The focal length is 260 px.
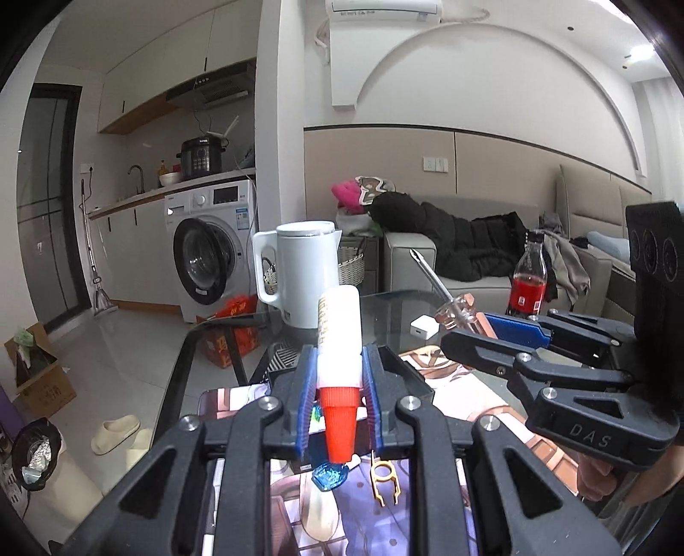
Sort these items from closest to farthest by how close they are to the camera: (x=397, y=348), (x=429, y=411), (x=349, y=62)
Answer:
(x=429, y=411)
(x=397, y=348)
(x=349, y=62)

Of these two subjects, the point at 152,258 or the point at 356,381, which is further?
the point at 152,258

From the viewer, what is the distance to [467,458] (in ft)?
0.205

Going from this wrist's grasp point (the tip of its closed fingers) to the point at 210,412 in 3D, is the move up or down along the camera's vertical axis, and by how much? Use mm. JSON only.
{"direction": "down", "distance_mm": 156}

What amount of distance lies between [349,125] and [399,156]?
39.9cm

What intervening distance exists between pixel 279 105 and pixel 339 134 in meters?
0.571

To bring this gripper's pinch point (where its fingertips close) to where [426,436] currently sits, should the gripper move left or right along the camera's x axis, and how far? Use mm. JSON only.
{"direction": "right", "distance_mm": 25}

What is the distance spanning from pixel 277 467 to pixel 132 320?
1.984 m

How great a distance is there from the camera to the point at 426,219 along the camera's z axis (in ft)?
3.959

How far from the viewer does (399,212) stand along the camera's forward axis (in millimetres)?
1202

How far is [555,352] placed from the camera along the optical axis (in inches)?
4.83

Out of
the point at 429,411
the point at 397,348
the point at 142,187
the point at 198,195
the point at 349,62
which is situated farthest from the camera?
the point at 142,187

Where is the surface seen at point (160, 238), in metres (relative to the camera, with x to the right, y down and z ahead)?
(-1.201, -0.305, 1.432)

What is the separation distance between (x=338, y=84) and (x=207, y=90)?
3.116 ft

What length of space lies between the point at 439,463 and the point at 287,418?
1.90 inches

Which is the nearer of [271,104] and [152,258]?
[271,104]

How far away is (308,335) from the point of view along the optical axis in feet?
1.836

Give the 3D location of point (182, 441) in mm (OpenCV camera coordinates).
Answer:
(-47, 46, 57)

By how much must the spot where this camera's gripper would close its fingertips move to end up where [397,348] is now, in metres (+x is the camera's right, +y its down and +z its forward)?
(0.110, 0.090, 0.361)

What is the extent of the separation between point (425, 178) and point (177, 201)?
1.560 m

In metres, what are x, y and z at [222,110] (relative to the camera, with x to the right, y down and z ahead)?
(-0.931, -1.362, 1.581)

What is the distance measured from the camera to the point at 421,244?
40.13 inches

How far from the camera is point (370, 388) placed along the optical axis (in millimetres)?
91

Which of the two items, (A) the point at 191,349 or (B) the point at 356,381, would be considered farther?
(A) the point at 191,349

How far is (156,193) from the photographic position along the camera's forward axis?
1.309 meters

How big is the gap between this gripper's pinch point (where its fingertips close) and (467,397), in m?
0.316

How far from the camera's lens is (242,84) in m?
1.356
